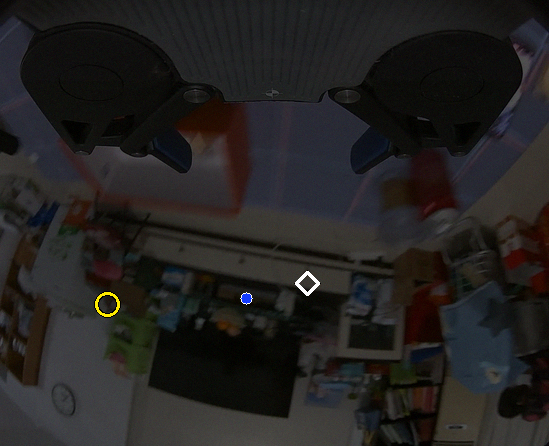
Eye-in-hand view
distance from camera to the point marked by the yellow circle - 154.3 centimeters
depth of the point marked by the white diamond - 153.9 centimeters
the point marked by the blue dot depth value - 164.4 centimeters
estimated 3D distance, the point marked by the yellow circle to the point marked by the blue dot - 103.6 centimeters
